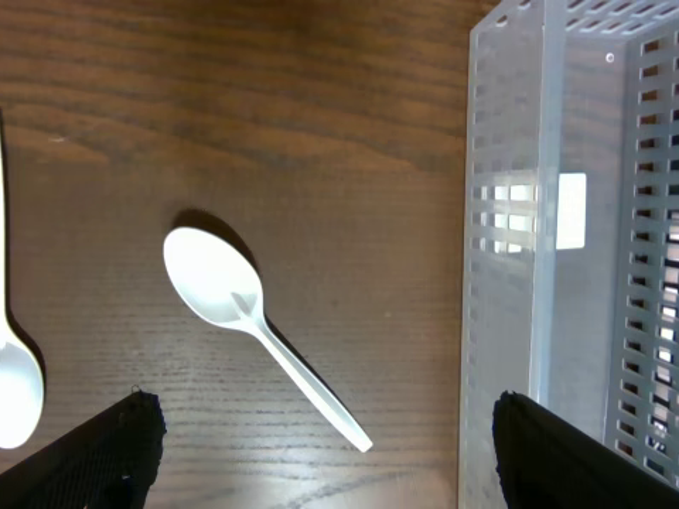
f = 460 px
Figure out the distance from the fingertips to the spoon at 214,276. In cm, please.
15.5 cm

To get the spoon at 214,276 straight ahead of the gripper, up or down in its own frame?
down

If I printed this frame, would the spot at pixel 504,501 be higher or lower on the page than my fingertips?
lower

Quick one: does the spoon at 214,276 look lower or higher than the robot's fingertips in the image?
higher

